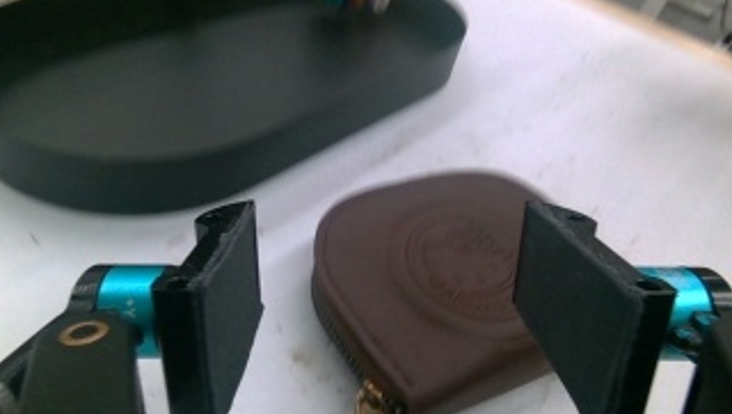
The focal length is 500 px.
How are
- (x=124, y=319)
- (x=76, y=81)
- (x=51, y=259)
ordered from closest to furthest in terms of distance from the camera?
(x=124, y=319) < (x=51, y=259) < (x=76, y=81)

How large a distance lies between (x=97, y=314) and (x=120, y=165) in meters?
0.117

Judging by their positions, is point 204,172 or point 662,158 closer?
point 204,172

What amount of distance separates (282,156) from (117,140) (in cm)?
7.7

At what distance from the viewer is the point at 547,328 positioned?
0.314ft

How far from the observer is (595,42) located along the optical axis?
1.428ft

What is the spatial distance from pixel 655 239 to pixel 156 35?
298 millimetres

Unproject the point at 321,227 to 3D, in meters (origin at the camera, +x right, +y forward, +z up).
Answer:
(-0.016, 0.175, -0.007)

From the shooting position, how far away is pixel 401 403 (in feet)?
0.458

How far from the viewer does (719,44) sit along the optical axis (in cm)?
251.9

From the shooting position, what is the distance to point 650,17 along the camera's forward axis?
7.995 ft

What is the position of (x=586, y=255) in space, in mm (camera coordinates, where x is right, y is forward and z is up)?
(37, 84, -8)

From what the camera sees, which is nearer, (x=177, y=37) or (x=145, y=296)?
(x=145, y=296)

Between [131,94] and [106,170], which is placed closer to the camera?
[106,170]

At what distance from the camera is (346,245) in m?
0.171

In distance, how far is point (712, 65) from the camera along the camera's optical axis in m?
0.454

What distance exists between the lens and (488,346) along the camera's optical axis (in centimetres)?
15.3

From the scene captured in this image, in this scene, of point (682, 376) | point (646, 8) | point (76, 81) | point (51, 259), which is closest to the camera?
point (51, 259)

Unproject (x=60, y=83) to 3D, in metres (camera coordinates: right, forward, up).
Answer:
(-0.153, 0.244, 0.062)

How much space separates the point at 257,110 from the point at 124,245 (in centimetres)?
10.9

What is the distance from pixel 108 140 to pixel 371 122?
0.425 feet

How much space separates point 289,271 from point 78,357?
128 millimetres

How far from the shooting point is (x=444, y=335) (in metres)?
0.153
